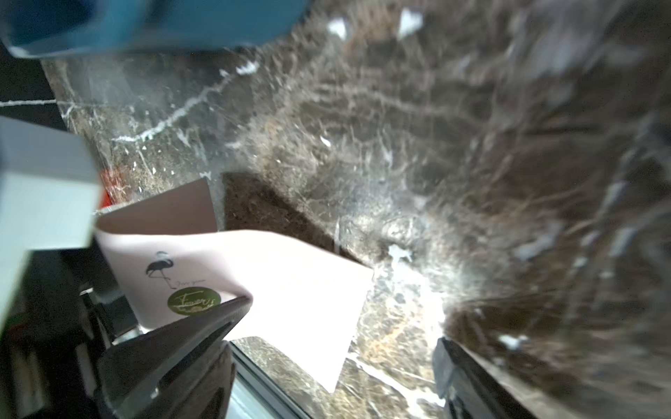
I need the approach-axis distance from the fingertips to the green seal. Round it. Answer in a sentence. I'd say 5 cm.
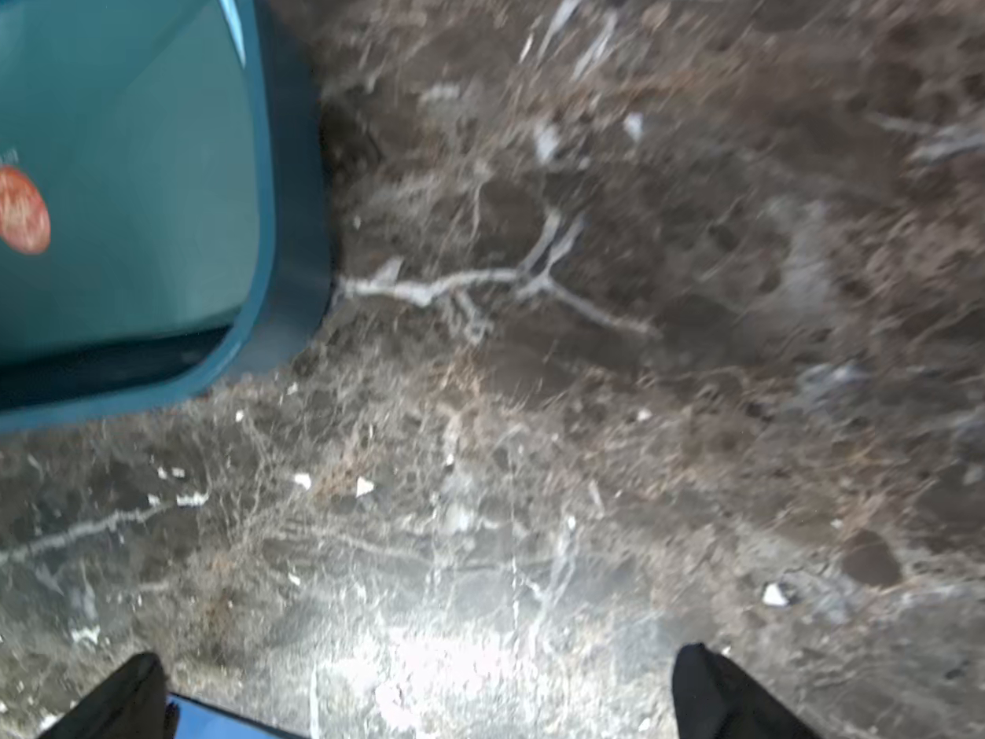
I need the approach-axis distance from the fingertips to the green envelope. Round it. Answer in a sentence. I'd say 14 cm.
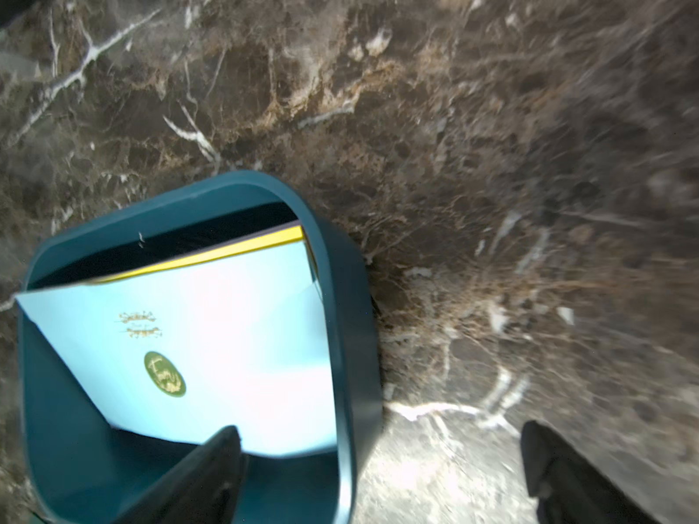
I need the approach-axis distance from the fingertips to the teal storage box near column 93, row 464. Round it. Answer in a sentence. I'd say 5 cm.
